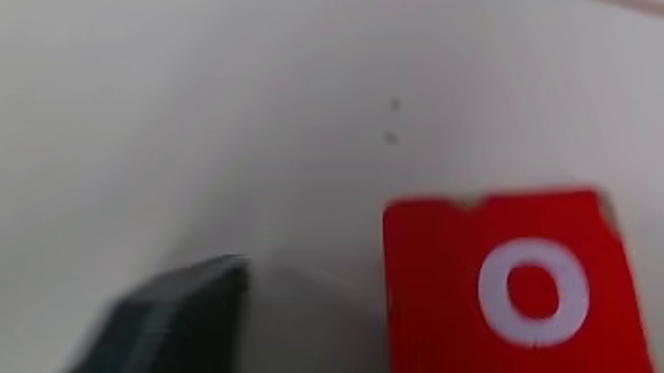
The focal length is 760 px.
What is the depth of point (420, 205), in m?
0.10
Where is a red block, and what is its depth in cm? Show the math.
Pixel: (517, 333)
Edges: (388, 321), (636, 305)
Span in pixels = sqrt((636 - 388)**2 + (321 - 305)**2) = 249 px
Physical span ~ 3.0 cm
Depth = focal length * physical span / span in pixels = 760 * 3.0 / 249 = 9.2 cm
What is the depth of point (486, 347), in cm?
8.9
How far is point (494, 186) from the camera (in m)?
0.12
